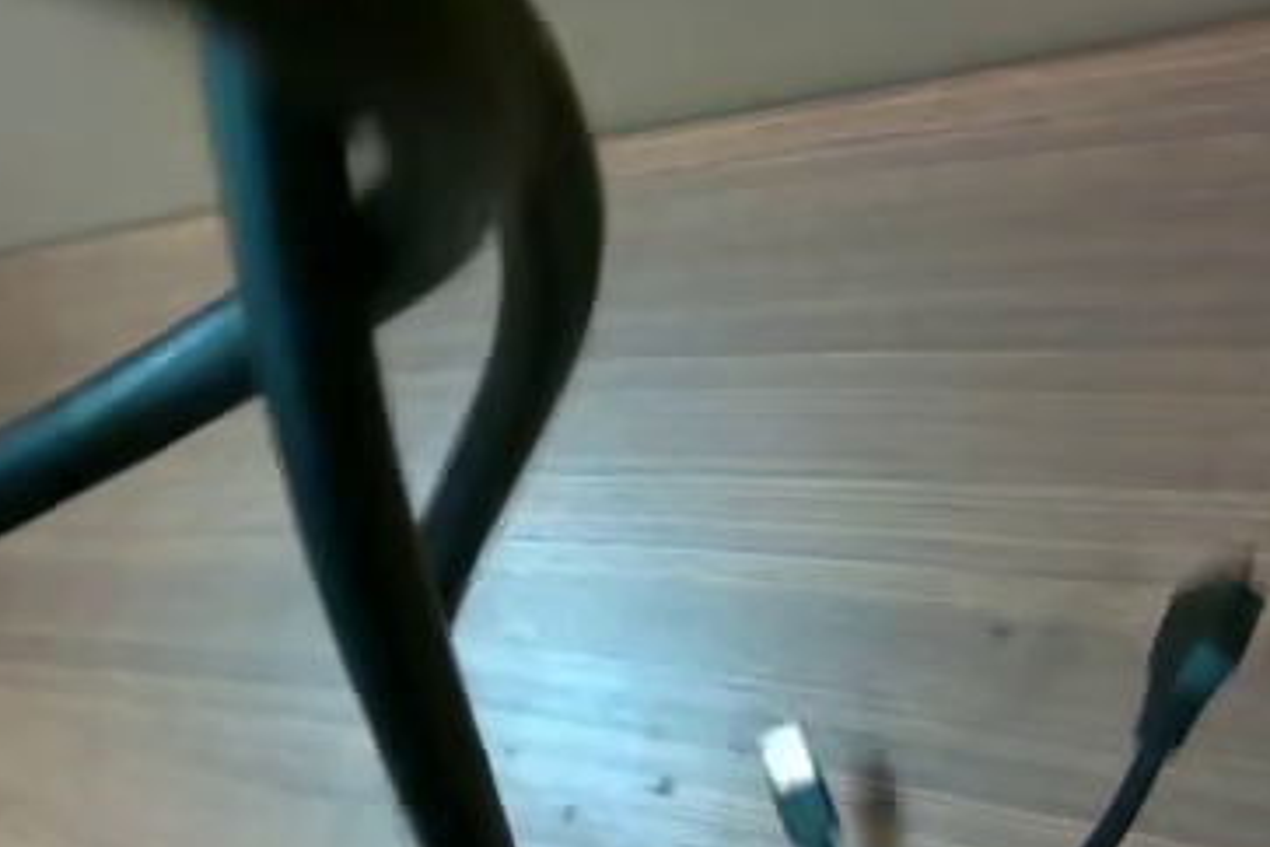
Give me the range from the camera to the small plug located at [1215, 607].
29 cm
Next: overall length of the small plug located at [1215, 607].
5 cm
